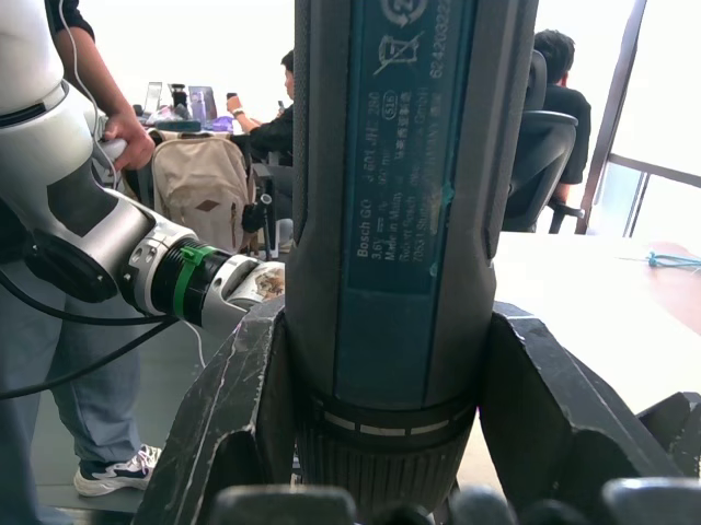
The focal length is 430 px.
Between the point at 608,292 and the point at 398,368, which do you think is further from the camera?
the point at 608,292

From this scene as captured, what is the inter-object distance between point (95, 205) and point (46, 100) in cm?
6.7

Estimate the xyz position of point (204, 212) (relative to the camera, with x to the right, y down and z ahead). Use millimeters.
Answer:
(-428, -134, 1247)

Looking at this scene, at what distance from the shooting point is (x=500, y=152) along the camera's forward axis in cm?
6.3

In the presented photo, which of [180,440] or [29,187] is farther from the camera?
[29,187]

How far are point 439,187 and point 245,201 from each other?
50.81 inches

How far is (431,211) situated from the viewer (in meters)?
0.06

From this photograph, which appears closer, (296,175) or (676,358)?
(296,175)

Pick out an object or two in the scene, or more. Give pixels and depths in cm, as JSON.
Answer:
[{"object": "tan backpack", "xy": [204, 197], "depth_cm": 122.5}]

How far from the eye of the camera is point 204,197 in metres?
1.23

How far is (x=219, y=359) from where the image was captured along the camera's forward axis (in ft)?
0.22

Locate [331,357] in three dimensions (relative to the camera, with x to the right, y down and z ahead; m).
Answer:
(-0.003, 0.016, 0.071)

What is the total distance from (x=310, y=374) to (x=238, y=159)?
128.1 centimetres

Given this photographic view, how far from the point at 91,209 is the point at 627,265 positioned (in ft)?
2.06

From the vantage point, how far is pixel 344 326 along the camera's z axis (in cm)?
6.8

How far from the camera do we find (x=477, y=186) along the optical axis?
0.06 meters

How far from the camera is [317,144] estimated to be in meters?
0.06

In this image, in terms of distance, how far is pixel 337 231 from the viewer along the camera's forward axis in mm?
64
